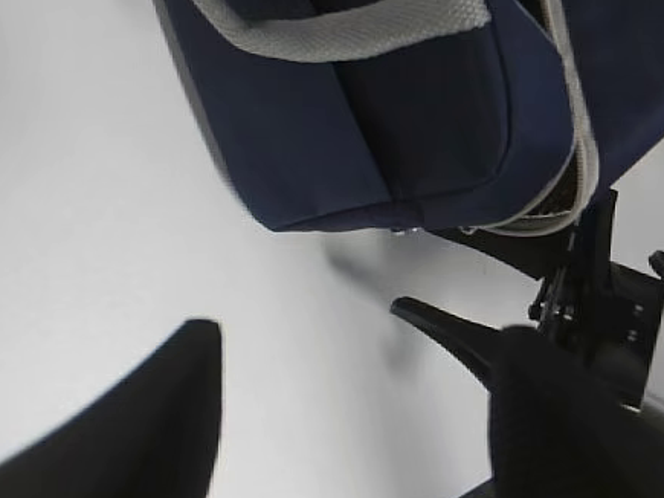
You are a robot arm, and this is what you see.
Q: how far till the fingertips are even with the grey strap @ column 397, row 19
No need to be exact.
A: About 5 inches
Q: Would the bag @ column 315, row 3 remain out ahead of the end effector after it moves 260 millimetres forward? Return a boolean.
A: False
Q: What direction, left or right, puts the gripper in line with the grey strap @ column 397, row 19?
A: Right
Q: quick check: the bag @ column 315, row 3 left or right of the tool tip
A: Left
